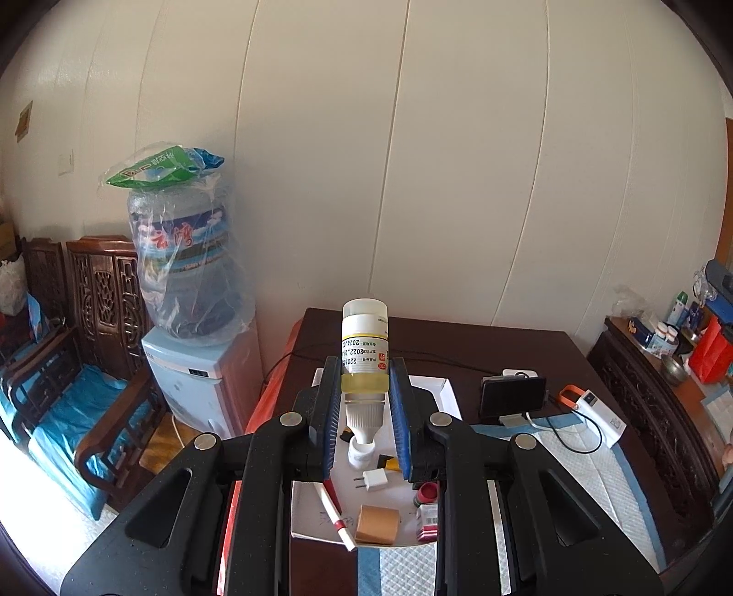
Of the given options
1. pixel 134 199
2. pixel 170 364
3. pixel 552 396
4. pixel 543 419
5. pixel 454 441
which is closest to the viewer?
pixel 454 441

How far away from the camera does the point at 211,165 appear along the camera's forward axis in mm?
531

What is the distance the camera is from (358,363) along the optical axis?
109mm

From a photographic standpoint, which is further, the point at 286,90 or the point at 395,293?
the point at 395,293

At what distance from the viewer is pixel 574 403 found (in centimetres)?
46.1

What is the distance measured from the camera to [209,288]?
542 mm

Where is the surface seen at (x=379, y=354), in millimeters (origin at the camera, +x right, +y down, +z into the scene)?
(6, 22, 112)

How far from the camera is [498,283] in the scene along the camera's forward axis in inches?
28.92

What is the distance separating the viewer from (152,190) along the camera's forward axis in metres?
0.38

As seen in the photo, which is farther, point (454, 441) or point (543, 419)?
point (543, 419)

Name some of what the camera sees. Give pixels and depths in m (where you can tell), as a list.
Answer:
- tape roll (378, 529): 0.245 m
- red-capped vial (428, 492): 0.304 m
- marker (334, 515): 0.263 m
- plug (373, 481): 0.324 m
- dark table (504, 348): 0.672 m
- water dispenser (192, 366)

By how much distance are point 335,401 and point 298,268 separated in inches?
26.56

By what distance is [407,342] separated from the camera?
2.154ft

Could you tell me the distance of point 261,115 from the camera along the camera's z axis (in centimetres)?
54.4

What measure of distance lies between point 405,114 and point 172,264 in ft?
1.96

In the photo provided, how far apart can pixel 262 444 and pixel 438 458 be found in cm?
4.8

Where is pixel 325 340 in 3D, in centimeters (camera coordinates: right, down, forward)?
(-8.4, 9.1, 62.2)

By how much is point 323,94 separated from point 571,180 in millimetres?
683
